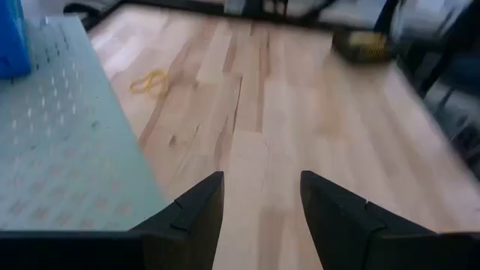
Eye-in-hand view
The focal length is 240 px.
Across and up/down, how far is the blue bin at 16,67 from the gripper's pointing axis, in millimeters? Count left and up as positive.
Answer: +168, +44
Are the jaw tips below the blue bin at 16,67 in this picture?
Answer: yes
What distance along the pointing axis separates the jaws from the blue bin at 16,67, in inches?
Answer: 3.0
